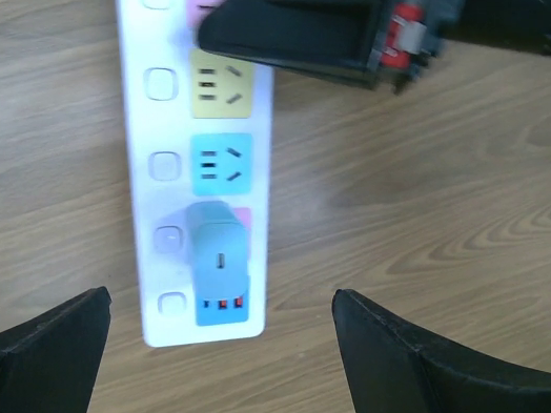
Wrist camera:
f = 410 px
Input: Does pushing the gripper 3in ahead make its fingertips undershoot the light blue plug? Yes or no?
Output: no
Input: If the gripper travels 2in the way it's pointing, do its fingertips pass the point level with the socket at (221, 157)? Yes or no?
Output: no
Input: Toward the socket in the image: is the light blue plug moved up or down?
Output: up
